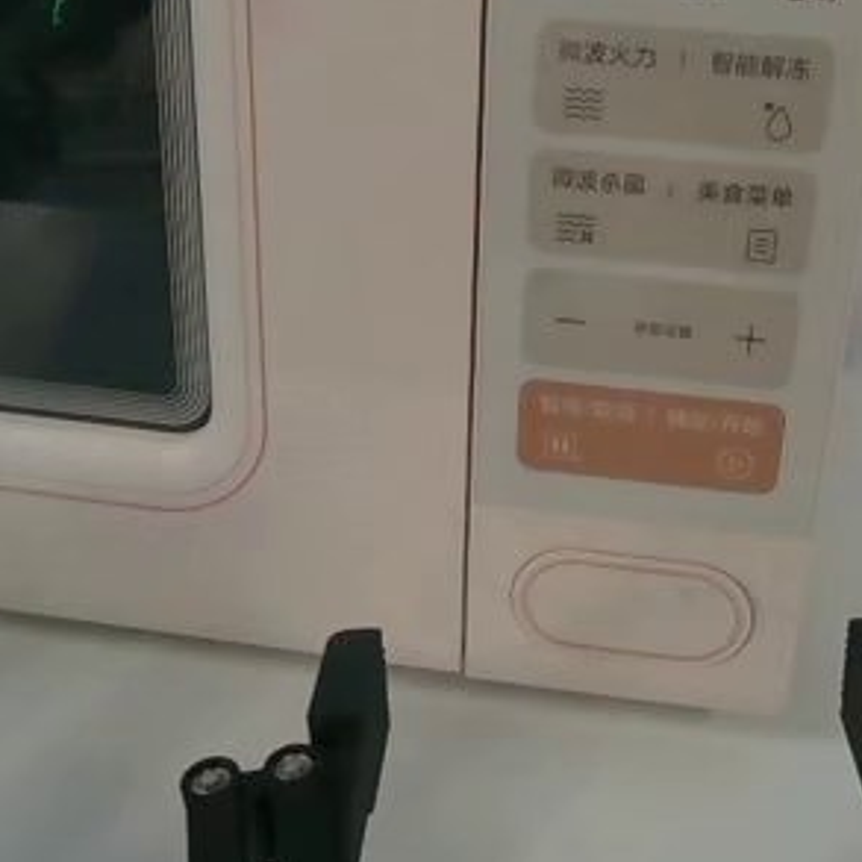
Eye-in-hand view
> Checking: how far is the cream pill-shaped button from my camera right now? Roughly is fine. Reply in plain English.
The camera is 276 millimeters from the cream pill-shaped button.
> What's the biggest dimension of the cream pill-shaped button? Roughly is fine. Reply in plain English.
57 millimeters, roughly.
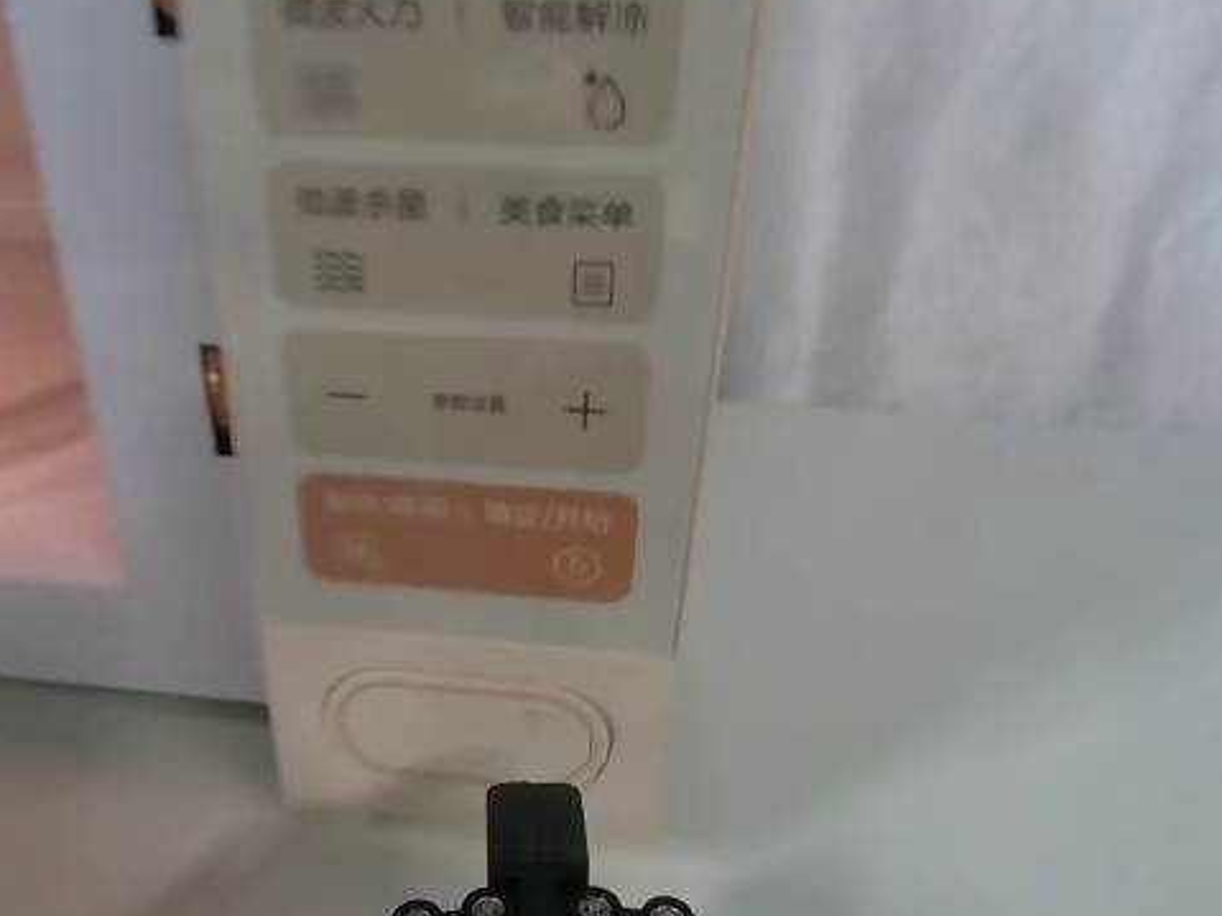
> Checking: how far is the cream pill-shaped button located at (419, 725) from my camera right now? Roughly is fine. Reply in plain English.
The camera is 201 millimeters from the cream pill-shaped button located at (419, 725).
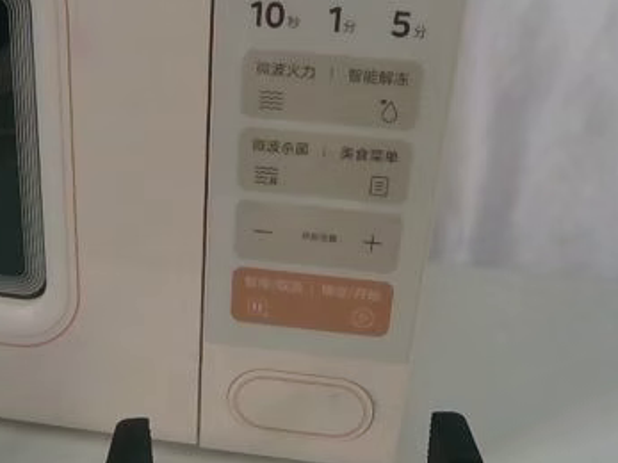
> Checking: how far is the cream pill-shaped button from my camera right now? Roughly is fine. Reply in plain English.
The camera is 274 millimeters from the cream pill-shaped button.
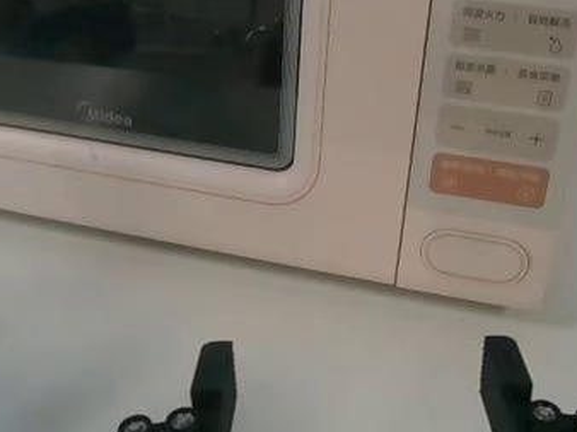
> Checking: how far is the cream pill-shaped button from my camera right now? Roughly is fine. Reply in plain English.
The camera is 361 millimeters from the cream pill-shaped button.
